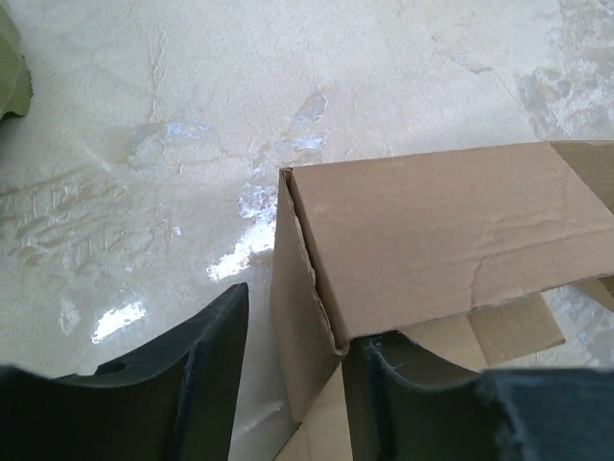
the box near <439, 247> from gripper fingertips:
6.2 cm
